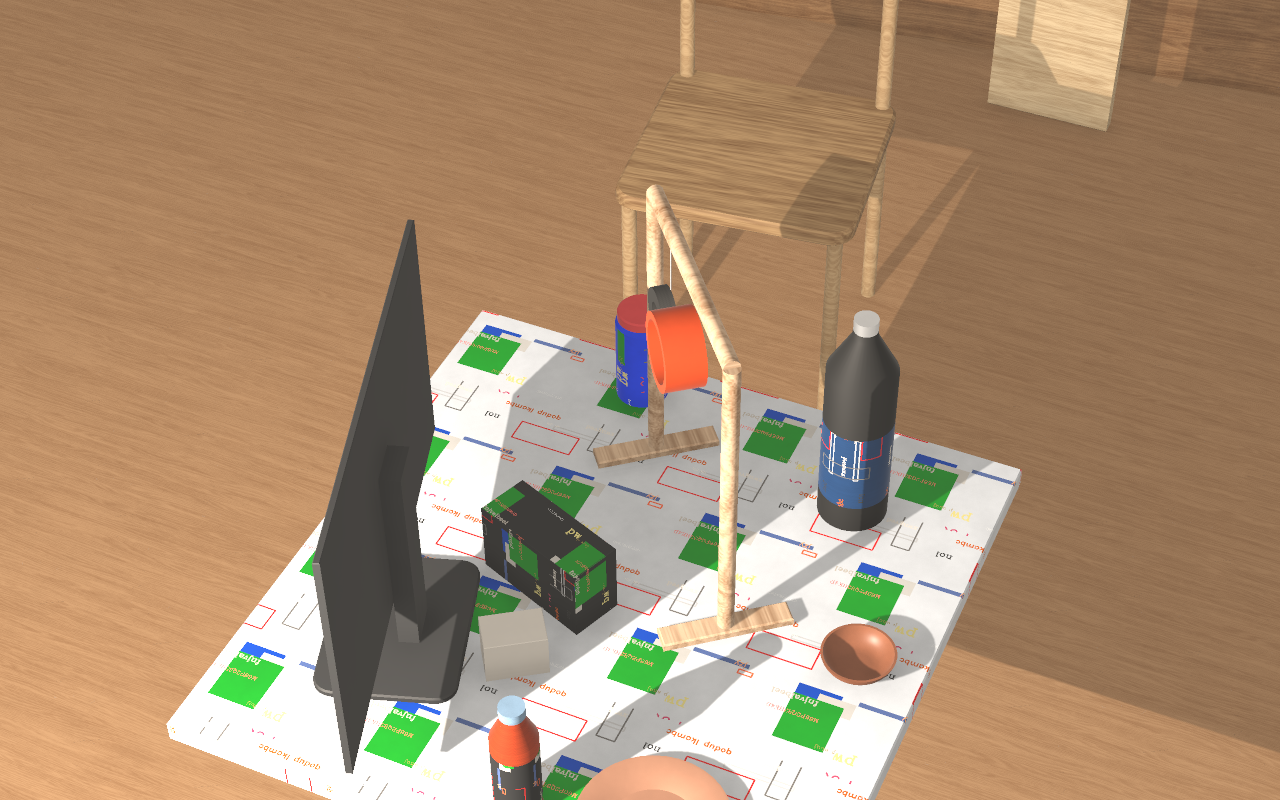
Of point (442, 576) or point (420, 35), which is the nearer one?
point (442, 576)

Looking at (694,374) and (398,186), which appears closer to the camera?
(694,374)

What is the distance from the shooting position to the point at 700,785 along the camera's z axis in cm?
247.7

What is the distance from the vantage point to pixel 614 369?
2.994m

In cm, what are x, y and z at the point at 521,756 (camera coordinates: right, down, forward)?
(-12.6, 37.9, 238.1)

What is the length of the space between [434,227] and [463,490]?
6.268ft

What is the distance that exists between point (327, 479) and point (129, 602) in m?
0.436

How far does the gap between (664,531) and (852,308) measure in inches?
69.83

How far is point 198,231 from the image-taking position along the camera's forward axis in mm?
4668

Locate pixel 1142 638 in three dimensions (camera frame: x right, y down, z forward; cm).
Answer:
(86.0, 40.8, 383.6)

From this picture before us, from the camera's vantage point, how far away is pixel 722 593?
2.602 m

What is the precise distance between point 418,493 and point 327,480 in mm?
1448

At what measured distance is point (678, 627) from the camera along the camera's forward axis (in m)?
2.646

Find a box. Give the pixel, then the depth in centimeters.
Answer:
[550,556], 261.2 centimeters

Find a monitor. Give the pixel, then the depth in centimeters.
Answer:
(374, 540), 245.9 centimeters

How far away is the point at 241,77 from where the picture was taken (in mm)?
5071

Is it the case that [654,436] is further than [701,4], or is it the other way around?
[701,4]

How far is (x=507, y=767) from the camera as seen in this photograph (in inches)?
94.18

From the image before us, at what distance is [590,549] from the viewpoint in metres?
2.619
